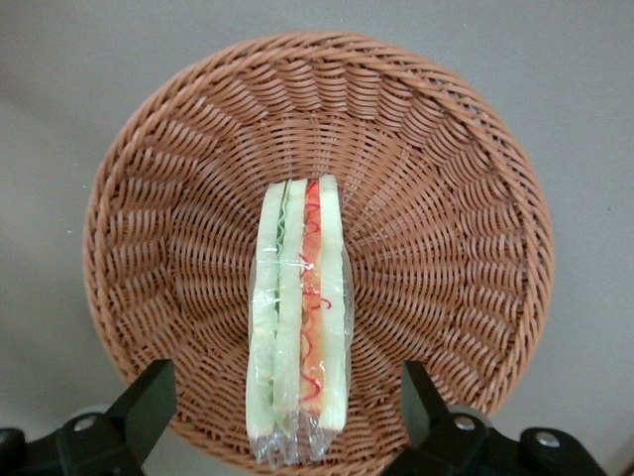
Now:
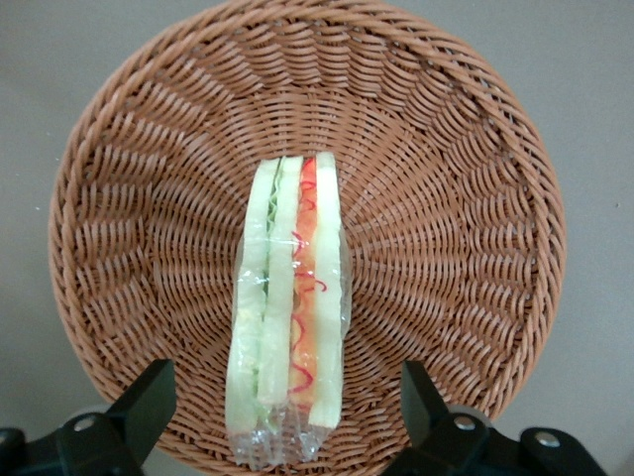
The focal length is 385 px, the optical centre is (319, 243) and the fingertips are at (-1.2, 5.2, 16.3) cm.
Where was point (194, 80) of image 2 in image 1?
[205, 115]
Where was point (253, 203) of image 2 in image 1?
[263, 227]
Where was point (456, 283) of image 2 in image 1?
[455, 287]
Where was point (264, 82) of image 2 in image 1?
[268, 110]
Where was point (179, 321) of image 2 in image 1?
[201, 330]
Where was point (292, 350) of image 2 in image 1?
[302, 363]
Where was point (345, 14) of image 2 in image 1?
[340, 53]
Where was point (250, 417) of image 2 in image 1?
[267, 423]
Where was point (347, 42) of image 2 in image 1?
[343, 74]
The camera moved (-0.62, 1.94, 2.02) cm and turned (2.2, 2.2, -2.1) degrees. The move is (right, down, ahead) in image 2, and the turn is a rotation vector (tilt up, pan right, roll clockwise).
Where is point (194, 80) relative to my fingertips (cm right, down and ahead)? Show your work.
Same point in image 1: (205, 115)
Lens distortion: small
With the camera's turn undone = (205, 115) rotated by (-2.2, -2.2, 2.1) degrees = (195, 125)
Parallax in y = 125 - 80 = 45 px
Pixels from centre = 125 - 243 = -118 px
Depth = (focal length * move down - pixels from centre * move ahead) / parallax = (385 * 1.94 - (-118) * 2.02) / 45 = (746.9 - (-238.36)) / 45 = 985.26 / 45 = 21.9 cm
Right of the camera = (x - centre x) * depth / focal length = (194 - 319) * 21.9 / 385 = -7.1 cm
Down from the camera = (y - centre y) * depth / focal length = (80 - 243) * 21.9 / 385 = -9.3 cm
From the fingertips = (right, down, depth) - fingertips = (-7.1, -9.3, 21.9) - (-1.2, 5.2, 16.3) = (-5.9, -14.5, 5.6) cm
Between the fingers? no
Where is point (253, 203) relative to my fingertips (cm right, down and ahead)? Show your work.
Same point in image 1: (263, 227)
Lens distortion: small
With the camera's turn undone = (263, 227) rotated by (-2.2, -2.2, 2.1) degrees = (248, 239)
Parallax in y = 239 - 203 = 36 px
Pixels from centre = 239 - 243 = -4 px
Depth = (focal length * move down - pixels from centre * move ahead) / parallax = (385 * 1.94 - (-4) * 2.02) / 36 = (746.9 - (-8.08)) / 36 = 754.98 / 36 = 21.0 cm
Right of the camera = (x - centre x) * depth / focal length = (253 - 319) * 21.0 / 385 = -3.6 cm
Down from the camera = (y - centre y) * depth / focal length = (203 - 243) * 21.0 / 385 = -2.2 cm
From the fingertips = (right, down, depth) - fingertips = (-3.6, -2.2, 21.0) - (-1.2, 5.2, 16.3) = (-2.4, -7.4, 4.7) cm
Between the fingers? no
